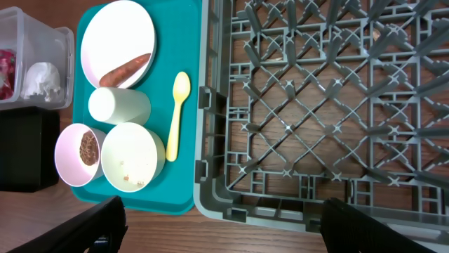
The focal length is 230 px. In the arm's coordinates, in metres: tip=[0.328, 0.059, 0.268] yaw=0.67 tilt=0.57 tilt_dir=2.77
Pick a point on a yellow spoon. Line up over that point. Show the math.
Yellow spoon: pixel (181, 87)
Spot straight below the gripper: (277, 157)
Error right in the picture ~ -0.165 m
Error up in the picture ~ 0.120 m
Picture right, in the arm's axes = (cos(yaw), sin(yaw)) = (cos(0.67), sin(0.67)) = (0.784, 0.621)
Picture up, in the arm's axes = (-sin(yaw), cos(yaw)) = (-0.621, 0.784)
Move = error right * picture right + error up * picture up = -0.165 * (0.784, 0.621) + 0.120 * (-0.621, 0.784) = (-0.204, -0.008) m
New position = tip + move = (0.328, 0.059) + (-0.204, -0.008) = (0.124, 0.051) m
Length of the move = sqrt((-0.204)**2 + (-0.008)**2) = 0.204 m
Already lined up (within 0.02 m)? 0.204 >= 0.02, so no
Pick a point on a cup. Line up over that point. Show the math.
Cup: pixel (119, 105)
Spot straight below the gripper: (277, 157)
Error right in the picture ~ -0.242 m
Error up in the picture ~ 0.081 m
Picture right, in the arm's axes = (cos(yaw), sin(yaw)) = (cos(0.67), sin(0.67)) = (0.784, 0.621)
Picture up, in the arm's axes = (-sin(yaw), cos(yaw)) = (-0.621, 0.784)
Move = error right * picture right + error up * picture up = -0.242 * (0.784, 0.621) + 0.081 * (-0.621, 0.784) = (-0.240, -0.087) m
New position = tip + move = (0.328, 0.059) + (-0.240, -0.087) = (0.088, -0.028) m
Length of the move = sqrt((-0.240)**2 + (-0.087)**2) = 0.255 m
Already lined up (within 0.02 m)? 0.255 >= 0.02, so no
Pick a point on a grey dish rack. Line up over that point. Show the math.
Grey dish rack: pixel (391, 34)
Spot straight below the gripper: (277, 157)
Error right in the picture ~ 0.129 m
Error up in the picture ~ 0.142 m
Picture right, in the arm's axes = (cos(yaw), sin(yaw)) = (cos(0.67), sin(0.67)) = (0.784, 0.621)
Picture up, in the arm's axes = (-sin(yaw), cos(yaw)) = (-0.621, 0.784)
Move = error right * picture right + error up * picture up = 0.129 * (0.784, 0.621) + 0.142 * (-0.621, 0.784) = (0.013, 0.191) m
New position = tip + move = (0.328, 0.059) + (0.013, 0.191) = (0.341, 0.250) m
Length of the move = sqrt(0.013**2 + 0.191**2) = 0.191 m
Already lined up (within 0.02 m)? 0.191 >= 0.02, so no
